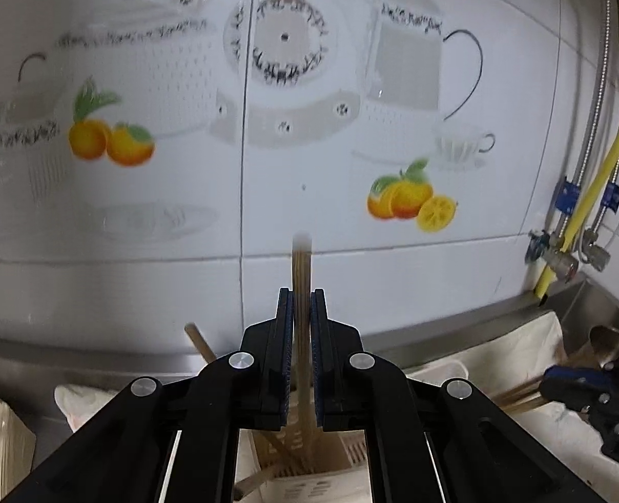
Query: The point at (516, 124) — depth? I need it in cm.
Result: 25.1
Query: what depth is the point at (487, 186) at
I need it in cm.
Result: 28.0
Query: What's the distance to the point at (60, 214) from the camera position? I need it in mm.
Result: 184
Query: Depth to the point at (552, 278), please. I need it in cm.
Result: 40.2
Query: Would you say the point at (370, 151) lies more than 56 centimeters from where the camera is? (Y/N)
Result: N.
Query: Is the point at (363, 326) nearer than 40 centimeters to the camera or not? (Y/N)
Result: Y.
